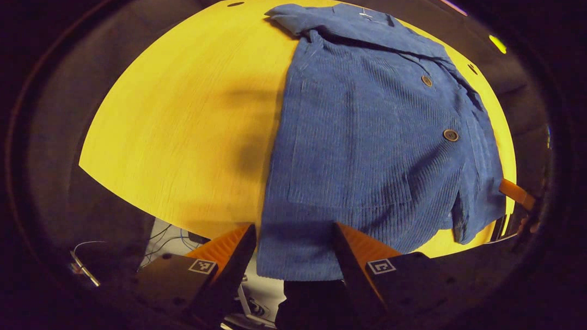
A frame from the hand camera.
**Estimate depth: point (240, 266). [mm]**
103 mm.

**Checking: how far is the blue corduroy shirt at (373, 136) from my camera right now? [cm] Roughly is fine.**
17 cm.

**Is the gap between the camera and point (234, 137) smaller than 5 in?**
Nope.

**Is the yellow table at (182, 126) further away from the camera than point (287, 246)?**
Yep.

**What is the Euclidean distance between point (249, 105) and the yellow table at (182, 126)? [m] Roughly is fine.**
0.08 m.

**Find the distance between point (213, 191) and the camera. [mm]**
156 mm.

